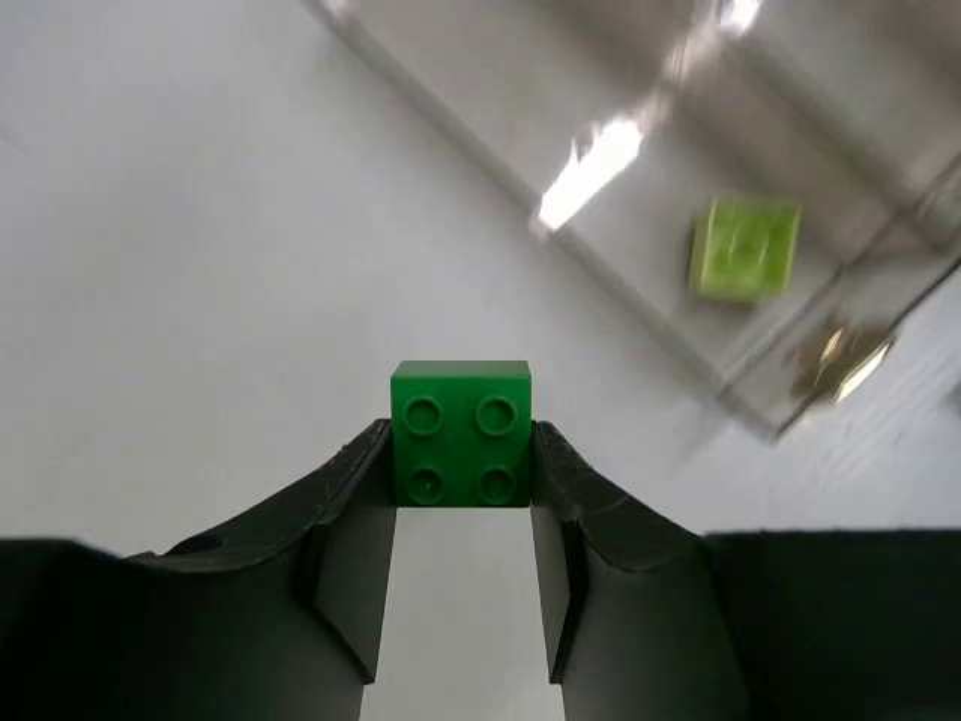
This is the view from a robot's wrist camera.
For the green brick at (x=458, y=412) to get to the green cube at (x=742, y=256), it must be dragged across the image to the right.
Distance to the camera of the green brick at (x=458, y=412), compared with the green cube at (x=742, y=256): closer.
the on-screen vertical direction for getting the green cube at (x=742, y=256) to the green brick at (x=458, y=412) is down
